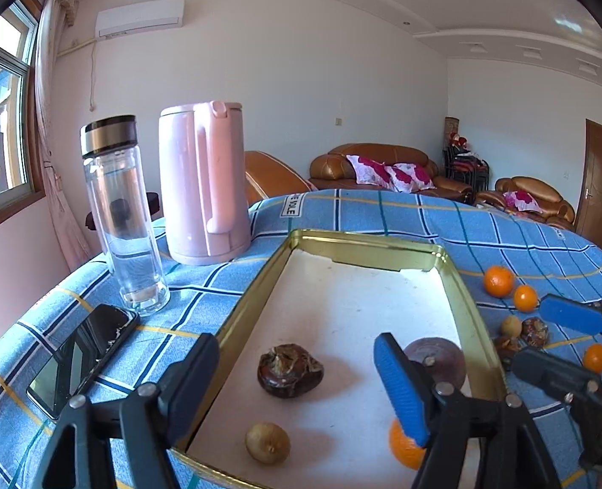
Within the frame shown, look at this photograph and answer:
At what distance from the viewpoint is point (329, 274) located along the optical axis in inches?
12.25

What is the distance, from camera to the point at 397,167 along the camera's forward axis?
2.792m

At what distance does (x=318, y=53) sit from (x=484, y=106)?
9.449 feet

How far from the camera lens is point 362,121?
2896 millimetres

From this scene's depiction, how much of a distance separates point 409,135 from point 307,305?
385.8 centimetres

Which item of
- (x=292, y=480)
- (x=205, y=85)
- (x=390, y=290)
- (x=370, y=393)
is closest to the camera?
(x=292, y=480)

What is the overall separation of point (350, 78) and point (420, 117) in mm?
1432

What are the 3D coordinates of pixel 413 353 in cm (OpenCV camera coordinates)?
(7.4, 6.9, 14.7)

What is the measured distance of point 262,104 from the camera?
2269mm

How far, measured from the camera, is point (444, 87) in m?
3.419

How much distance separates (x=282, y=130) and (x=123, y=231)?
8.332 ft

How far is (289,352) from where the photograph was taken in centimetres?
16.7

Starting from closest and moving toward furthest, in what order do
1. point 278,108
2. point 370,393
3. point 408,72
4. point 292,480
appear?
point 292,480 → point 370,393 → point 278,108 → point 408,72

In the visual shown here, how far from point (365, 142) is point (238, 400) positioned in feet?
10.835

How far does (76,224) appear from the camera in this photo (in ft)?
5.021

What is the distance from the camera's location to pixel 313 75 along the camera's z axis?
2.395m

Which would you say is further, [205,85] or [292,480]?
[205,85]

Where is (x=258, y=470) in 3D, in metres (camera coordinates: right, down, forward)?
(-0.024, 0.130, 0.107)

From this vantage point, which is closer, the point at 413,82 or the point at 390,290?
the point at 390,290

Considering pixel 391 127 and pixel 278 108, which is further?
pixel 391 127

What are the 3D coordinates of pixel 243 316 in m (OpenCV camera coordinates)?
(-0.047, 0.058, 0.200)

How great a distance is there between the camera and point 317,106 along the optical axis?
2556 mm

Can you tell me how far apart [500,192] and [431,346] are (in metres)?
3.908
